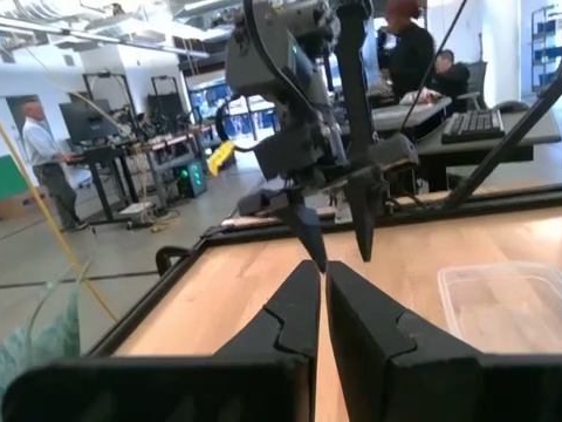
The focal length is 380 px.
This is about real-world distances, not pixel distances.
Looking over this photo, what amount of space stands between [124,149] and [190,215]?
3.262 ft

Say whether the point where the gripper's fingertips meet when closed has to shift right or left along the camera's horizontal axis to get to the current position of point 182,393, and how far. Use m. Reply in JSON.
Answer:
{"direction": "left", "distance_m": 0.022}

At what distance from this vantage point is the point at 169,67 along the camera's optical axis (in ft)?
16.978

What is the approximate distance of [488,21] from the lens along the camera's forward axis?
4.081 m

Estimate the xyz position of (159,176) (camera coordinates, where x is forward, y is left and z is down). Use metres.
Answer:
(4.454, 1.411, -0.402)

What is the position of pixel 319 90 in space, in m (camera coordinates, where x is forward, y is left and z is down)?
(0.360, -0.036, -0.114)

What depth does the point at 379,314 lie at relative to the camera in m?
0.072

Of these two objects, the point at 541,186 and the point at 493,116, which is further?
the point at 493,116

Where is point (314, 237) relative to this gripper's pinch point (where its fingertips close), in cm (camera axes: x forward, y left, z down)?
(27.0, -2.1, 0.6)

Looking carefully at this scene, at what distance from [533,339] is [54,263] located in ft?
13.443

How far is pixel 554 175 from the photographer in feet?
2.450

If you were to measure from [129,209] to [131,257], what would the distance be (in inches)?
48.84

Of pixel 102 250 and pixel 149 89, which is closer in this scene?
pixel 102 250

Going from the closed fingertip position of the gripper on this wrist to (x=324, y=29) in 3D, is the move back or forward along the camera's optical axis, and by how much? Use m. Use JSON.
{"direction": "forward", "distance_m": 0.252}

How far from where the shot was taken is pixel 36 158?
4.337 metres

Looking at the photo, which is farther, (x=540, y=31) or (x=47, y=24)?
(x=47, y=24)

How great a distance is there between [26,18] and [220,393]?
227.61 inches

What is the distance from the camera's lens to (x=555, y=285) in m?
0.398

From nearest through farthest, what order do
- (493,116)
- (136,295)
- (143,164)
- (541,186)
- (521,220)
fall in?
1. (521,220)
2. (541,186)
3. (493,116)
4. (136,295)
5. (143,164)

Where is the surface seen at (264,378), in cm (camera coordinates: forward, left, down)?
(3.5, 0.2, 1.5)

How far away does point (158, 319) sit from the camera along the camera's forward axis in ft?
1.851

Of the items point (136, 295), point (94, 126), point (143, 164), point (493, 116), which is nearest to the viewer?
point (493, 116)

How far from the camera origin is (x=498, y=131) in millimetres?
945

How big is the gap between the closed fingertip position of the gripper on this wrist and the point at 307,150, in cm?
21.6

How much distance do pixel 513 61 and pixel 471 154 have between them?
410.4 centimetres

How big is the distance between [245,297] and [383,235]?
289mm

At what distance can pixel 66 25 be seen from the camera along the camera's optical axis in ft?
15.275
